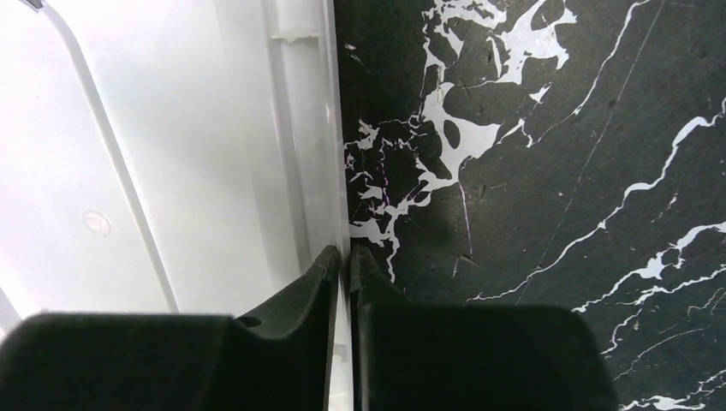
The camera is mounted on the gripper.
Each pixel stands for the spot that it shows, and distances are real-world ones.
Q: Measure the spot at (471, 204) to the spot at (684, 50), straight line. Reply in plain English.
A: Best guess: 75 mm.
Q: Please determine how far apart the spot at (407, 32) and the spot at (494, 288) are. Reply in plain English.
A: Approximately 103 mm.
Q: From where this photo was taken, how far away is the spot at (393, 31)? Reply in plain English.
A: The spot at (393, 31) sits about 112 mm away.
